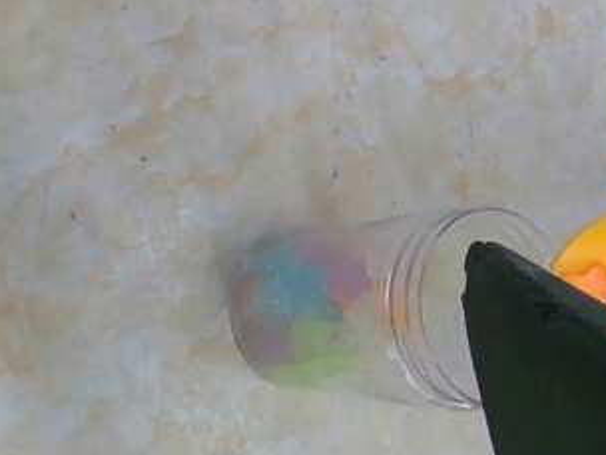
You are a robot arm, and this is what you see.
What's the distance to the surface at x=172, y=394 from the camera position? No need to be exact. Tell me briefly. Estimated at 341 mm.
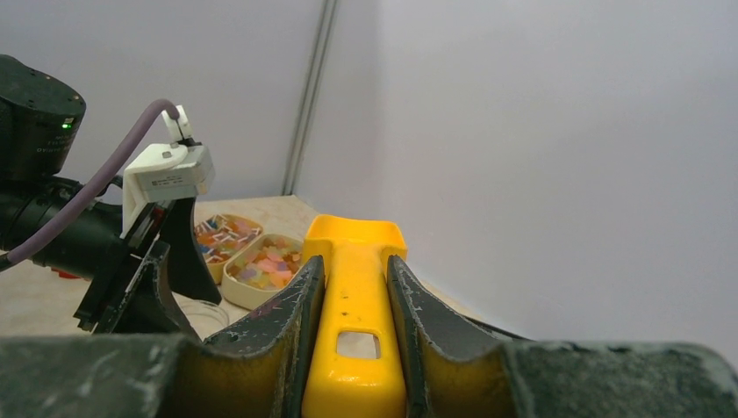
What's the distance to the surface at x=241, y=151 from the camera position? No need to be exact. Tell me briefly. Estimated at 932 mm.
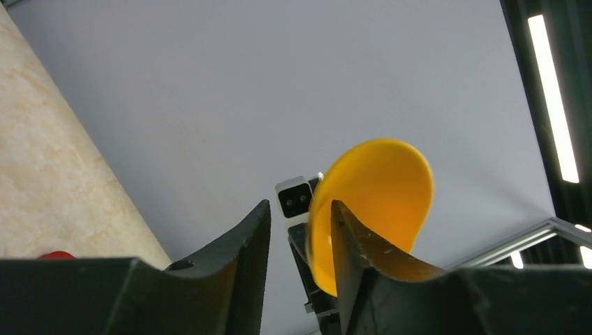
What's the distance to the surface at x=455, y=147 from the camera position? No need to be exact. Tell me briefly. Estimated at 752 mm.
